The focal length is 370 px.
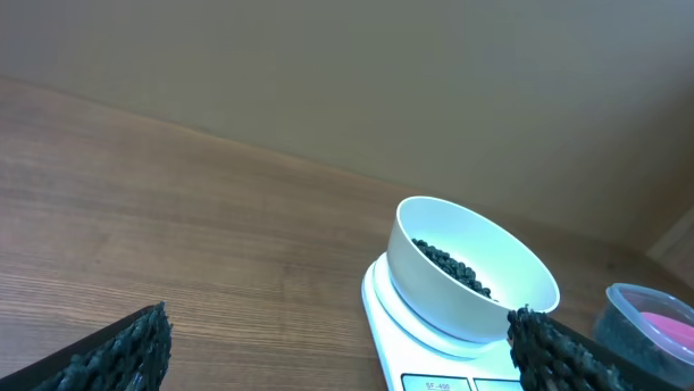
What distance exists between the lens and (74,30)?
485 mm

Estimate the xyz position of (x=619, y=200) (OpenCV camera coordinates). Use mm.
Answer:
(622, 9, 828)

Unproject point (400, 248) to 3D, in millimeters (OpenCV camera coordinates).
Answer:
(47, 47, 325)

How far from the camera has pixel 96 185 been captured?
1.249 ft

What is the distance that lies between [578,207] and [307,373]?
773 mm

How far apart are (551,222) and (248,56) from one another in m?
0.72

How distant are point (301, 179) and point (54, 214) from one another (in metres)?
0.31

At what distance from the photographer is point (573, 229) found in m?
0.85

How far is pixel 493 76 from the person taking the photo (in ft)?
2.04

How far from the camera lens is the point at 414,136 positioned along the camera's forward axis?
2.148 ft

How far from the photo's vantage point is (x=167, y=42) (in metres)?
0.51

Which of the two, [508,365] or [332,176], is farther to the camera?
[332,176]

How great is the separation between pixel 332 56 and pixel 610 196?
69.7 cm

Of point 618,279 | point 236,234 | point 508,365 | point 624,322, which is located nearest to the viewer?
point 508,365

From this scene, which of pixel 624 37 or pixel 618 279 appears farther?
pixel 618 279

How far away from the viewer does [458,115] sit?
25.56 inches

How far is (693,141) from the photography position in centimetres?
77.8
